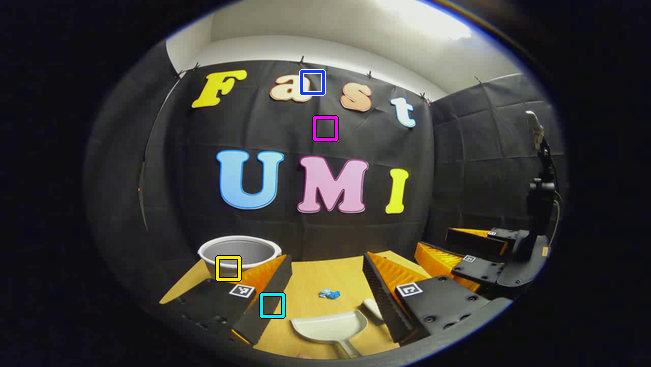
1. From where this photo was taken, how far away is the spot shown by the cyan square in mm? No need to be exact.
77mm
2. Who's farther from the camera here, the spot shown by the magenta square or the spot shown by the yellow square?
the spot shown by the magenta square
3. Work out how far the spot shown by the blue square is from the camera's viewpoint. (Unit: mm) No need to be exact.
718mm
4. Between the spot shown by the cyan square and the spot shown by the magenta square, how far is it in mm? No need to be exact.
788mm
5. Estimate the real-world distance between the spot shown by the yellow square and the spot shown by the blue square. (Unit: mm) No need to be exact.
963mm
